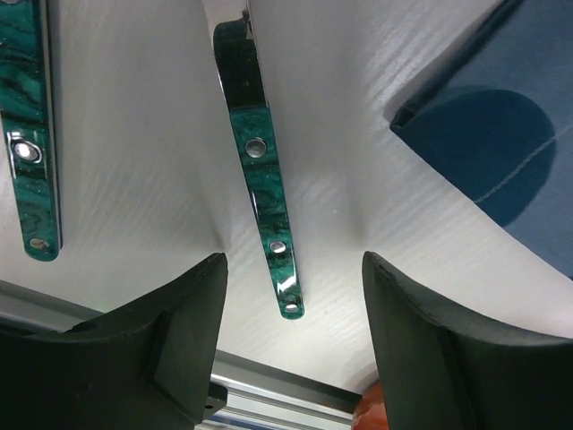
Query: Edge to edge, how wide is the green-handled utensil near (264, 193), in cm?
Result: Around 1.2 cm, I'd say.
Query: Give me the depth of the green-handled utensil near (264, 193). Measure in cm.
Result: That's 12.1 cm.
